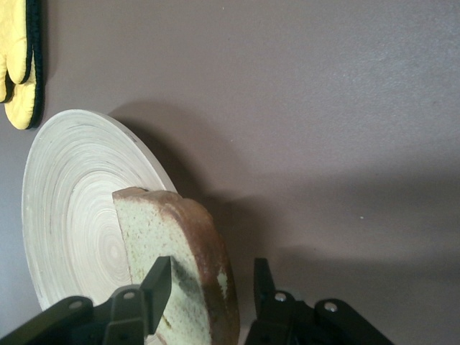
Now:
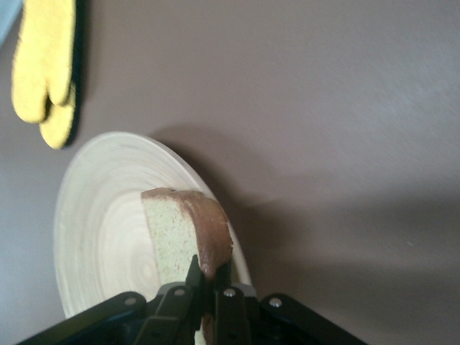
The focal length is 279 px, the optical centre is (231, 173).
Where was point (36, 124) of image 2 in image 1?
[1, 104]
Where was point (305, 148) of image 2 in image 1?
[261, 123]
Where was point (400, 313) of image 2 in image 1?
[351, 287]
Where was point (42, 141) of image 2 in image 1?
[8, 122]
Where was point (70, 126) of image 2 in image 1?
[32, 104]
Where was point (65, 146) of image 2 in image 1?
[31, 126]
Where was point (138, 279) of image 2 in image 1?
[106, 261]
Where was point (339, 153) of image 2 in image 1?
[294, 127]
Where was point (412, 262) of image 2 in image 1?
[363, 237]
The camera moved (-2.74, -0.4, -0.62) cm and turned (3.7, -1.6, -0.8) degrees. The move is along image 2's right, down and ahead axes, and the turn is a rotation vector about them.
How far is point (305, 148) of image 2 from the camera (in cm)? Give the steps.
Same point in image 1: (261, 123)
Lens distortion: small
Corrected for the turn = (261, 123) rotated by (-3.7, 1.6, 0.8) degrees = (269, 142)
Shift in x = 269 - 305 = -36 px
Pixels from centre = 269 - 231 = 38 px
Depth = (focal length * move right - pixels from centre * move ahead) / shift = (279 * (-2.74) - 38 * (-0.62)) / (-36) = (-764.46 - (-23.56)) / (-36) = -740.9 / (-36) = 20.6 cm
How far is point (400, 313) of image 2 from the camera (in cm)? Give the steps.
Same point in image 1: (351, 287)
Lens distortion: small
Corrected for the turn = (351, 287) rotated by (-3.7, 1.6, 0.8) degrees = (362, 312)
Shift in x = 362 - 400 = -38 px
Pixels from centre = 362 - 231 = 131 px
Depth = (focal length * move right - pixels from centre * move ahead) / shift = (279 * (-2.74) - 131 * (-0.62)) / (-38) = (-764.46 - (-81.22)) / (-38) = -683.24 / (-38) = 18.0 cm
